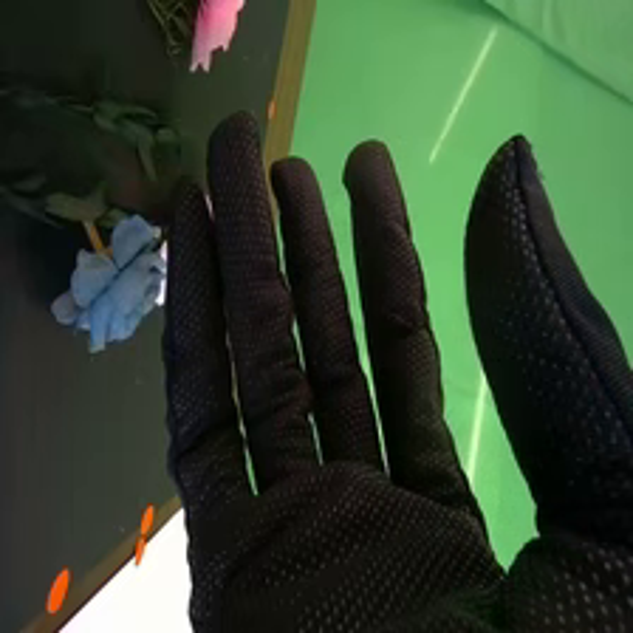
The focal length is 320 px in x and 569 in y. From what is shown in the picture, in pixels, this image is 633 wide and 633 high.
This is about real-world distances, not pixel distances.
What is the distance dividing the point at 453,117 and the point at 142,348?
0.892 meters

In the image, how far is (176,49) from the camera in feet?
0.683

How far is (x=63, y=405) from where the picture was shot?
17.3 centimetres

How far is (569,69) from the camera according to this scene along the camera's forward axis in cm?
93.0

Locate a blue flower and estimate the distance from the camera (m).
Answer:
[114,284], 0.151 m

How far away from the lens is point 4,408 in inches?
5.60

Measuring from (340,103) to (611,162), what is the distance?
2.548 feet

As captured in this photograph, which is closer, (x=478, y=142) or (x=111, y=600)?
(x=111, y=600)

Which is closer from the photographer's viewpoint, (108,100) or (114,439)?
(108,100)

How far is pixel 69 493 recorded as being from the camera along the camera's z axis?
189 millimetres

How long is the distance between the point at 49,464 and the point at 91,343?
0.187ft

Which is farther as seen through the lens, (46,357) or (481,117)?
(481,117)

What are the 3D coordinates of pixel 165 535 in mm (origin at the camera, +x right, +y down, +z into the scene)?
(-157, 127, 323)

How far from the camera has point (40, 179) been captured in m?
0.134

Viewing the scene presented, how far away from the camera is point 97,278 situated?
14.5 centimetres

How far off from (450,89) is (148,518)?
0.933 m

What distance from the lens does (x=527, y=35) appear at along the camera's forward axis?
0.925m

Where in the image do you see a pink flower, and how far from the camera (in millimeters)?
[216,29], 218 millimeters

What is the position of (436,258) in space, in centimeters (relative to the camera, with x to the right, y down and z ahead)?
(31.2, -8.3, 85.2)
